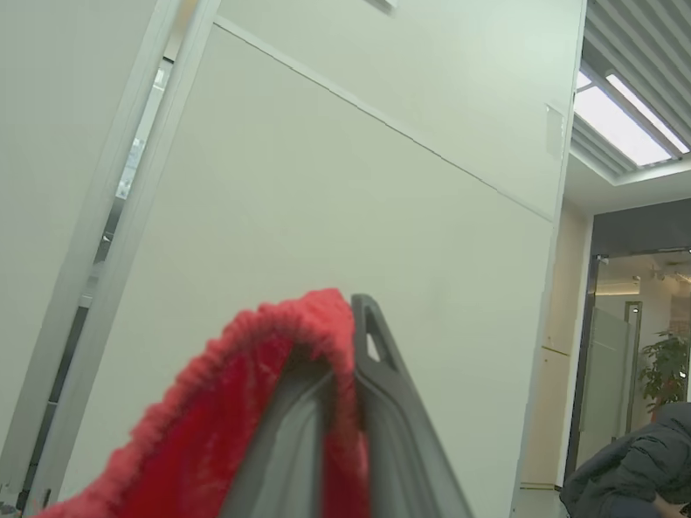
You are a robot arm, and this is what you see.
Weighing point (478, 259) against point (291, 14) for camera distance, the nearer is point (291, 14).
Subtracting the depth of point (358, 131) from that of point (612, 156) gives 2629 mm.
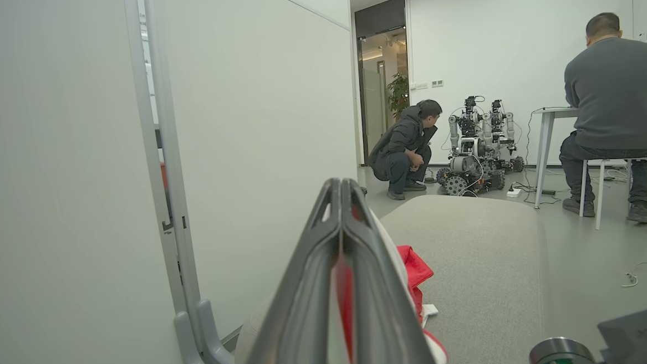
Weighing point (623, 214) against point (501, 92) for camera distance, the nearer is point (623, 214).
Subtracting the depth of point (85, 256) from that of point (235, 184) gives 305 mm.
